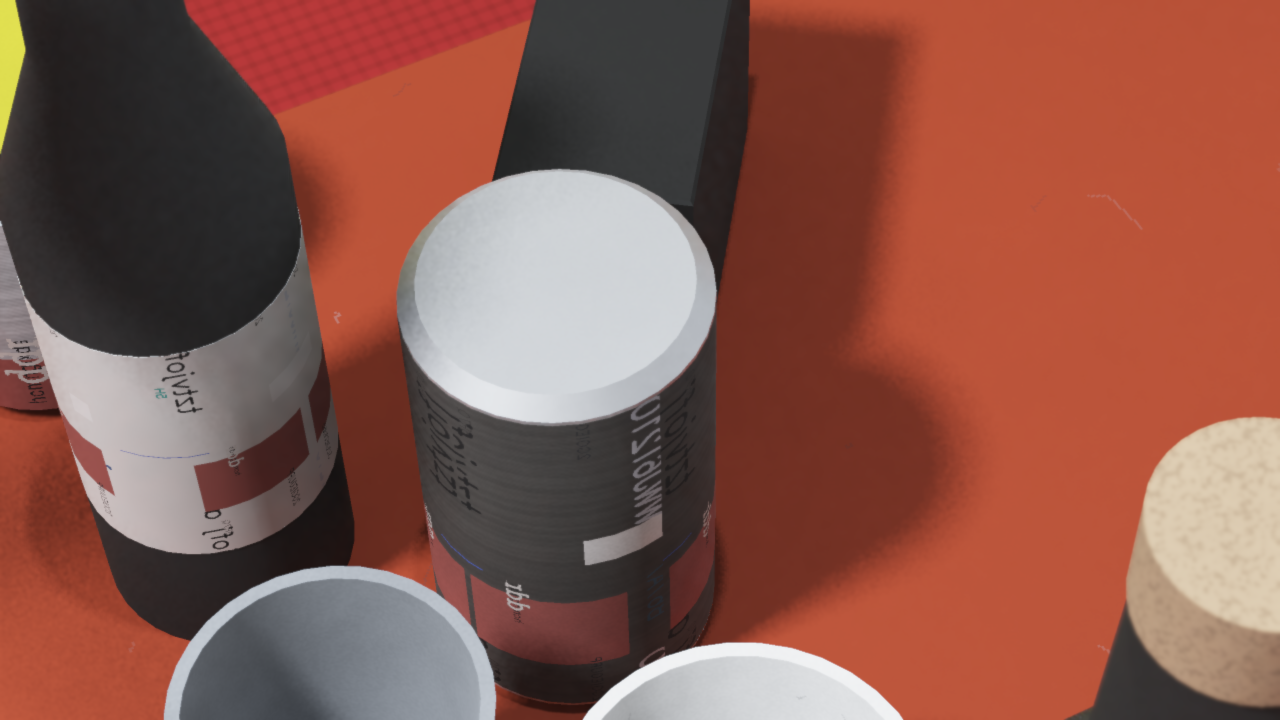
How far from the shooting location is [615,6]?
26.44 inches

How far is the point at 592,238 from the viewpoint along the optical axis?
589 millimetres

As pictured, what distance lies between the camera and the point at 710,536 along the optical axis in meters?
0.645

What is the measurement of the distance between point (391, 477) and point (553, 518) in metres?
0.116

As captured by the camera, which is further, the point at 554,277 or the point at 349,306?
the point at 349,306

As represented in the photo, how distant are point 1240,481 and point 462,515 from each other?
0.293 metres

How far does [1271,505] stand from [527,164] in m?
0.331

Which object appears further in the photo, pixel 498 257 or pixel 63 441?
pixel 63 441

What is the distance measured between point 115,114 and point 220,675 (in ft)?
0.385

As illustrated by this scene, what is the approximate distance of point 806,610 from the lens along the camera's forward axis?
0.677 m

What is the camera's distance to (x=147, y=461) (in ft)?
2.010

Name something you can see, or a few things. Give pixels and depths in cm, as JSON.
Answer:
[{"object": "can", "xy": [565, 425], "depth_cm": 56.7}]

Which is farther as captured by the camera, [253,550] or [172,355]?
[253,550]

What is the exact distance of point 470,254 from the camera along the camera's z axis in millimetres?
587

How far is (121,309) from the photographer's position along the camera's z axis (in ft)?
1.865

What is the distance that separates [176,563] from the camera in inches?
25.43

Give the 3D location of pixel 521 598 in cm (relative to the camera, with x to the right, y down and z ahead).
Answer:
(-2.6, 5.2, 62.3)

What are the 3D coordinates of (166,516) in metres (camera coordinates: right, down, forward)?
(-0.105, 0.035, 0.630)
